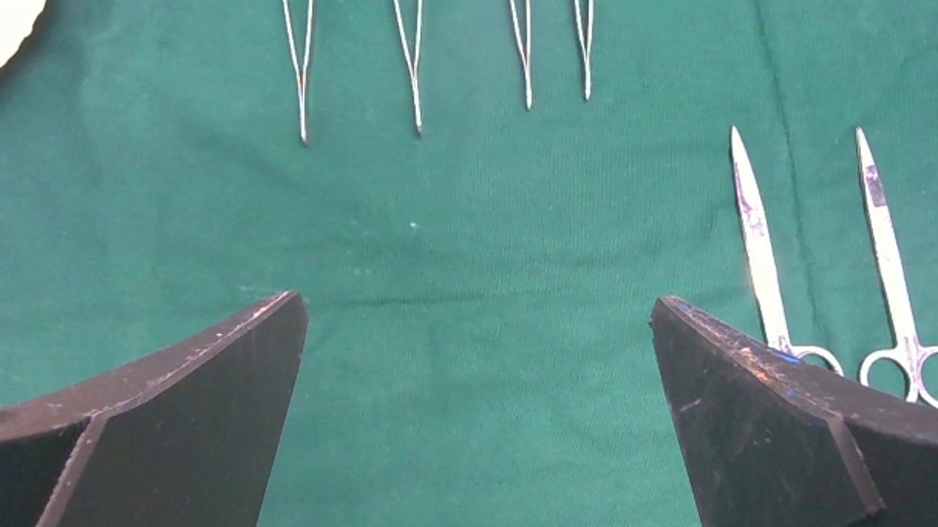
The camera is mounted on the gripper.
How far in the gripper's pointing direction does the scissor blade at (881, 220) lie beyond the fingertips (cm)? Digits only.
11.1

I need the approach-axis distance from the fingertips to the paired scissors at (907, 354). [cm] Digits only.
5.4

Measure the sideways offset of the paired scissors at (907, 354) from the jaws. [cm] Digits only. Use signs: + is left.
-19.6

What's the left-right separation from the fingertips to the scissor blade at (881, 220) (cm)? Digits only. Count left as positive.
-19.3

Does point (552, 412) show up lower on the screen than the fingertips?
yes

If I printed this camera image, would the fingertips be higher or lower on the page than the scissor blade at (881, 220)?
lower

